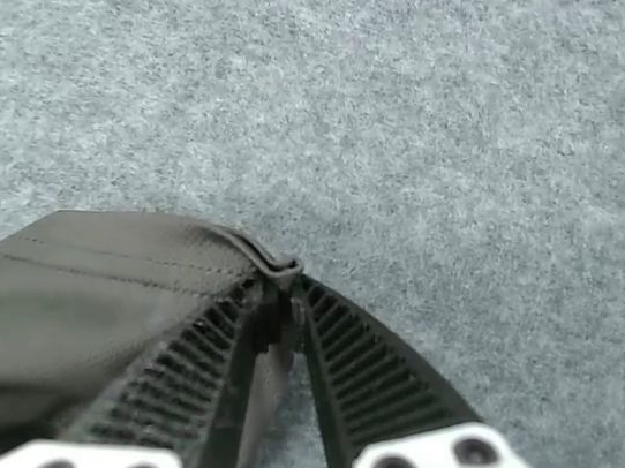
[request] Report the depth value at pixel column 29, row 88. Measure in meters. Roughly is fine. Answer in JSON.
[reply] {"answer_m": 0.21}
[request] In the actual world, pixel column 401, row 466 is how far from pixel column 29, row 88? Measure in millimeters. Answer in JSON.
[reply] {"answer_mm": 201}
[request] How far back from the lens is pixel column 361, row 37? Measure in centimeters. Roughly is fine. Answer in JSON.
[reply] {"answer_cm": 20}
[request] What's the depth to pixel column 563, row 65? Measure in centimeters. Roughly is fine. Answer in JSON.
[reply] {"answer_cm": 19}
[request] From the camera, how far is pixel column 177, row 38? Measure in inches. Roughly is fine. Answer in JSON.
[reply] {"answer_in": 8}
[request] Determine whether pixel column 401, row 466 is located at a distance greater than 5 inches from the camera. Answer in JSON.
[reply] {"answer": false}
